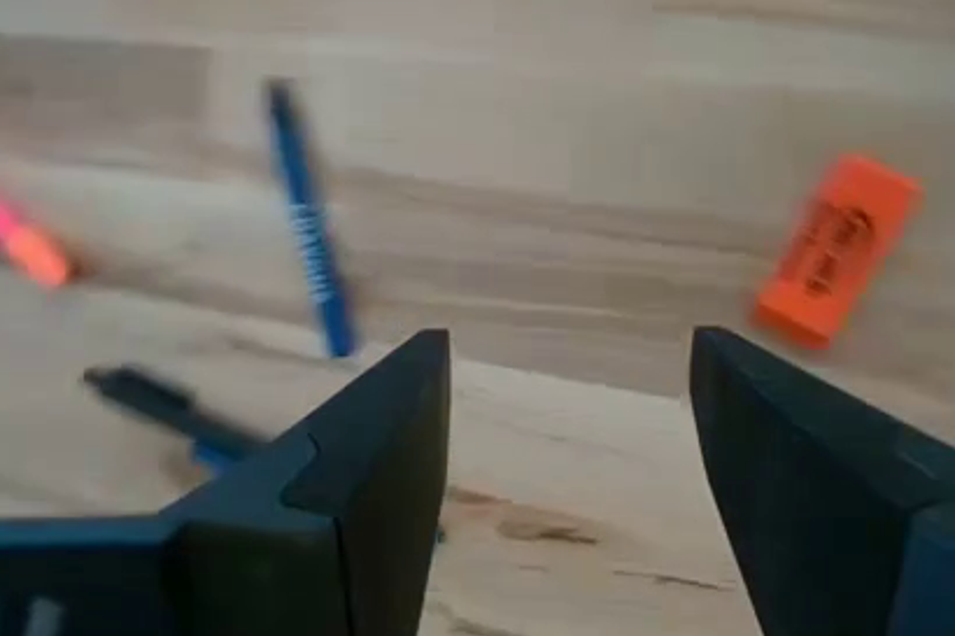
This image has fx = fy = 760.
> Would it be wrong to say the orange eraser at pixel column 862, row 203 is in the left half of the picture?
yes
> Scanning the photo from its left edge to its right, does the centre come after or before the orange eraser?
before
